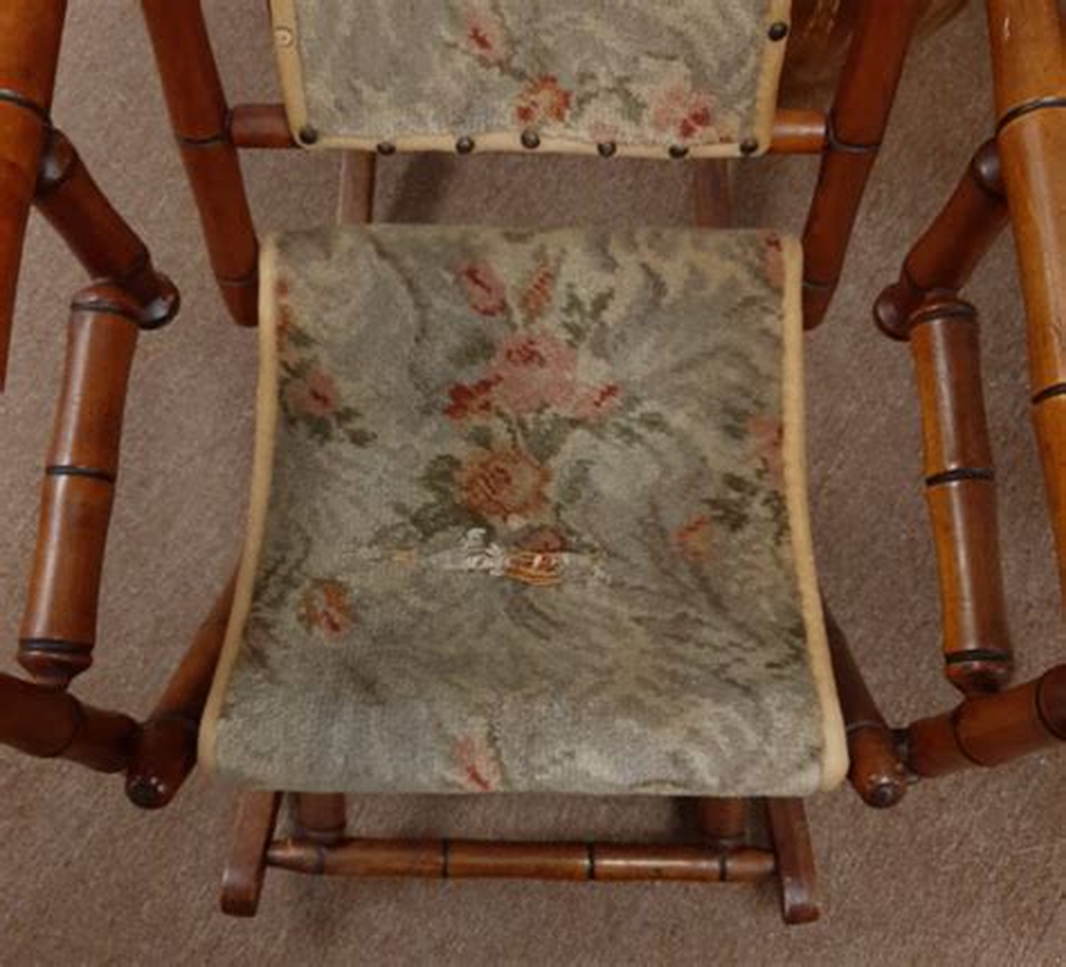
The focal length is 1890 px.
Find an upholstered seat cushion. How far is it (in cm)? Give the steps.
Position in the image: (527, 518)
Edges: (244, 563), (801, 486)
Apparent span = sqrt((801 - 244)**2 + (563 - 486)**2) = 562 px
Real span ~ 39.0 cm
Depth = focal length * real span / apparent span = 1890 * 39.0 / 562 = 131.2 cm
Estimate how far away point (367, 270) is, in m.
1.325
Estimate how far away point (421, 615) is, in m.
1.275
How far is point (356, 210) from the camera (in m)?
1.721
